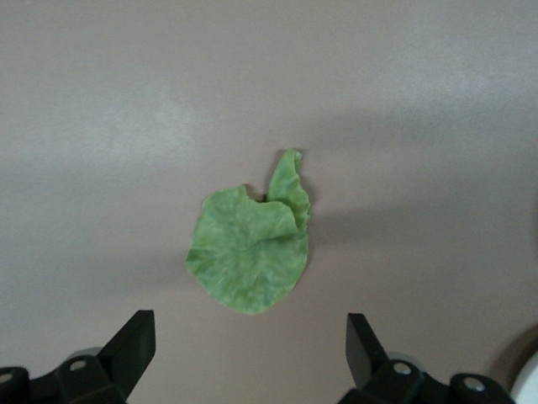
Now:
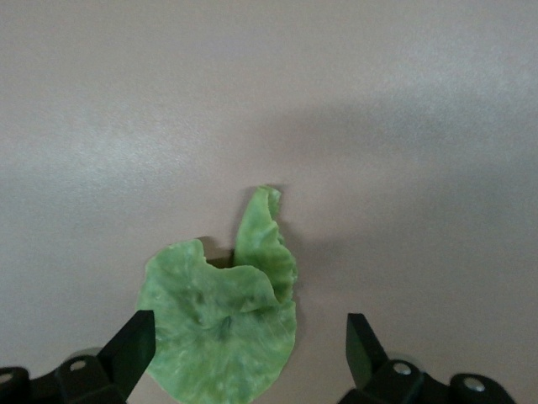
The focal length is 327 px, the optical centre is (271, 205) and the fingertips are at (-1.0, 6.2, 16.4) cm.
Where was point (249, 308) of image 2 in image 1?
[276, 234]
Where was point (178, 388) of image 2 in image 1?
[220, 293]
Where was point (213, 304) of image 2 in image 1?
[250, 231]
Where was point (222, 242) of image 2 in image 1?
[258, 189]
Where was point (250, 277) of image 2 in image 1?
[278, 210]
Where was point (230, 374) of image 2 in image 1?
[258, 285]
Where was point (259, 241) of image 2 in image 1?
[285, 188]
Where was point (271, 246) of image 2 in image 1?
[294, 191]
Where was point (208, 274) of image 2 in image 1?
[249, 209]
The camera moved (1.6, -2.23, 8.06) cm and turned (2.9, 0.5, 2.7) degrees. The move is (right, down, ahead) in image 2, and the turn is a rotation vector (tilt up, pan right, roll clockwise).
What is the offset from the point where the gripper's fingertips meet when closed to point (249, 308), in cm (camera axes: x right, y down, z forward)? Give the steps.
Match in image 1: (276, 234)
Lens distortion: small
Without the rotation = (276, 234) rotated by (-2.9, -0.5, -2.7) degrees = (275, 251)
Disparity in y = 251 − 308 = -57 px
Pixels from centre = 251 − 205 = 46 px
Depth = (focal length × move down − pixels from centre × move ahead) / disparity = (327 × (-2.23) − 46 × 8.06) / (-57) = (-729.21 − 370.76) / (-57) = -1099.97 / (-57) = 19.3 cm
Right of the camera = (x − centre x) × depth / focal length = (249 − 271) × 19.3 / 327 = -1.3 cm
Down from the camera = (y − centre y) × depth / focal length = (308 − 205) × 19.3 / 327 = 6.1 cm
Offset = (right, down, depth) − fingertips = (-1.3, 6.1, 19.3) − (-1.0, 6.2, 16.4) = (-0.3, -0.1, 2.9) cm
Between the fingers? no
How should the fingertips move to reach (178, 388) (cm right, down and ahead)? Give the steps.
Match in image 1: (220, 293)
Lens distortion: small
Without the rotation = (220, 293) rotated by (-2.9, -0.5, -2.7) degrees = (221, 314)
Disparity in y = 314 − 388 = -74 px
Pixels from centre = 314 − 205 = 109 px
Depth = (focal length × move down − pixels from centre × move ahead) / disparity = (327 × (-2.23) − 109 × 8.06) / (-74) = (-729.21 − 878.54) / (-74) = -1607.75 / (-74) = 21.7 cm
Right of the camera = (x − centre x) × depth / focal length = (178 − 271) × 21.7 / 327 = -6.2 cm
Down from the camera = (y − centre y) × depth / focal length = (388 − 205) × 21.7 / 327 = 12.1 cm
Offset = (right, down, depth) − fingertips = (-6.2, 12.1, 21.7) − (-1.0, 6.2, 16.4) = (-5.2, 5.9, 5.3) cm
Between the fingers? no
